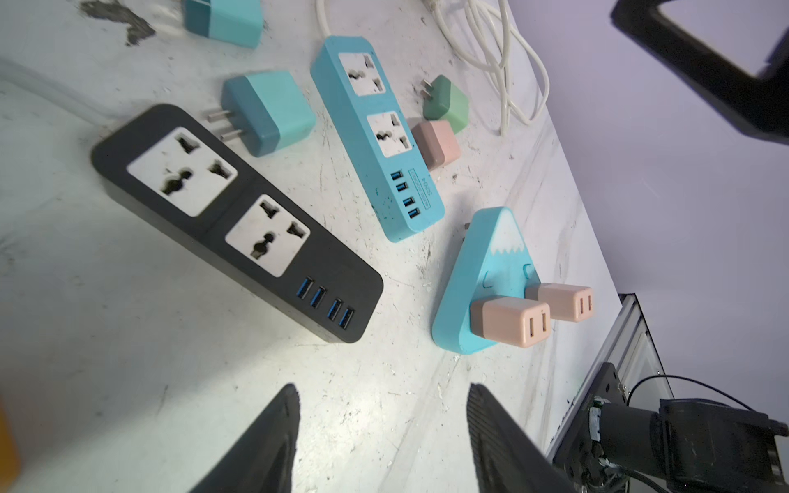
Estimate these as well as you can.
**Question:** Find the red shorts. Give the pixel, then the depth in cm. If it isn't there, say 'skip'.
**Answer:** skip

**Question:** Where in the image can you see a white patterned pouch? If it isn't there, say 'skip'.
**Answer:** skip

**Question:** Check whether the camera can see a black strip.
**Answer:** Yep

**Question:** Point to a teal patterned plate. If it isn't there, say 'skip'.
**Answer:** skip

**Question:** At which pixel can you see a teal triangle, and how far away, in cm? If it isn't there, say 'skip'.
**Answer:** (482, 264), 23.9 centimetres

**Question:** Where in the image can you see a pink plug? If it isn't there, say 'skip'.
**Answer:** (508, 321)

**Question:** Can you tell how far the blue strip is from the camera? If it isn't there, say 'skip'.
**Answer:** Approx. 21.6 centimetres

